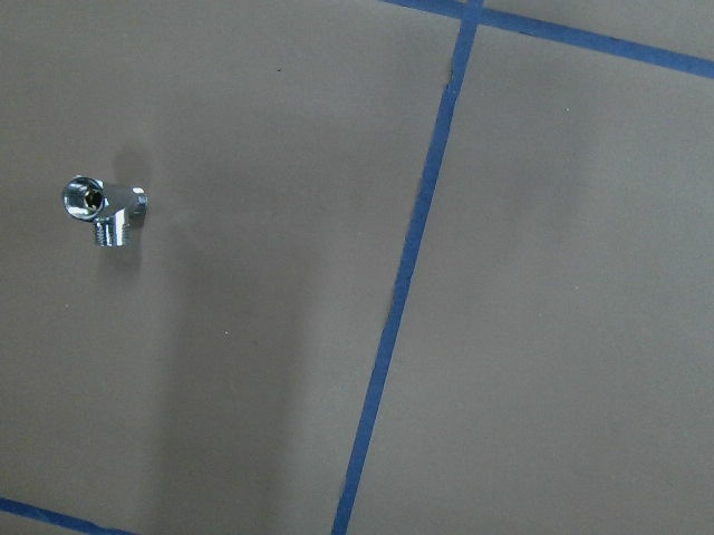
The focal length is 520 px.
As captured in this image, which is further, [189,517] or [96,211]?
[189,517]

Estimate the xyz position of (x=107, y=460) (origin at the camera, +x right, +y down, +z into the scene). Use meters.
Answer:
(-0.174, 0.136, 0.358)

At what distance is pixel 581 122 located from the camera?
1.053ft

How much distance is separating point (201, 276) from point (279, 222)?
6.4cm

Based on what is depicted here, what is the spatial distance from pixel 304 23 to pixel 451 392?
10.07 inches

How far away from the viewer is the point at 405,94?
0.325m

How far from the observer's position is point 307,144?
0.331 metres

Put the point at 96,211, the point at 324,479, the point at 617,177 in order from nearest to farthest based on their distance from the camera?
the point at 96,211
the point at 617,177
the point at 324,479

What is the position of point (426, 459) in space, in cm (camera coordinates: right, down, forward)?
(4.6, 13.0, 34.7)

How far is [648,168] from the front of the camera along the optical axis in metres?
0.322

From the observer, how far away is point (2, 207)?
0.345 m

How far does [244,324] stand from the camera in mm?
344

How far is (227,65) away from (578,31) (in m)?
0.220

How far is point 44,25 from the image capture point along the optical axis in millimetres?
332

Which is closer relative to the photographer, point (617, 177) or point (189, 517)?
point (617, 177)

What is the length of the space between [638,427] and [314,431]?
0.214 metres

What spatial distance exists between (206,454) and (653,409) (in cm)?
29.9

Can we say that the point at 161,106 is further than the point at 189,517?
No

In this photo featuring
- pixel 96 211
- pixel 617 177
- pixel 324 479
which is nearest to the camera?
pixel 96 211

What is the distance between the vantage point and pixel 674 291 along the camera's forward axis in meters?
0.328

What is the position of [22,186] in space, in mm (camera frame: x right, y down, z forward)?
(-224, -53, 343)

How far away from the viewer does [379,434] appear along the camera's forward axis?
1.138 feet

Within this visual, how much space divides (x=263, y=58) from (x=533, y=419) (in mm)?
292
